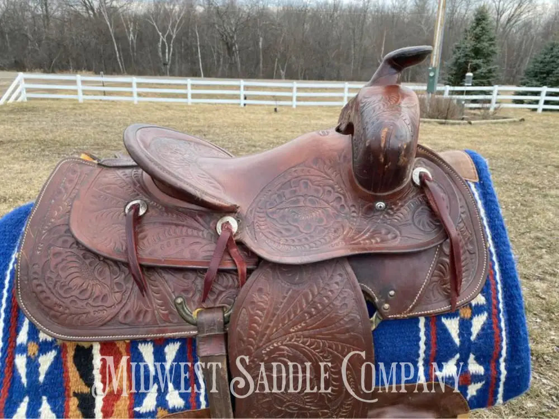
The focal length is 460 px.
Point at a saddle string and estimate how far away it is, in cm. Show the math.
Location: (450, 232)
Opposite edges: (427, 173), (455, 308)
Apparent span = sqrt((455 - 427)**2 + (308 - 173)**2) = 138 px
Actual span ~ 19.5 cm
Depth = focal length * actual span / apparent span = 460 * 19.5 / 138 = 65.0 cm
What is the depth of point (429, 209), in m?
0.68
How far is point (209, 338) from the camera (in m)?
0.63
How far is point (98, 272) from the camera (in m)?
0.65
